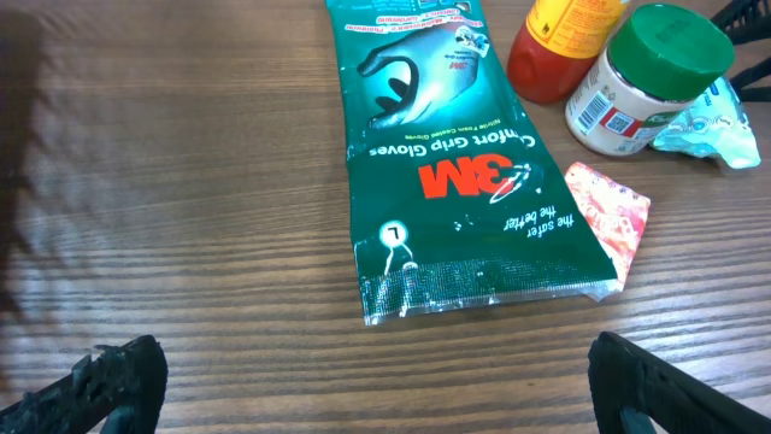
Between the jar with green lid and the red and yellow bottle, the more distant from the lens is the red and yellow bottle.
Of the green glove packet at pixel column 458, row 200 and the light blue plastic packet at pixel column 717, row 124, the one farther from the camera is the light blue plastic packet.
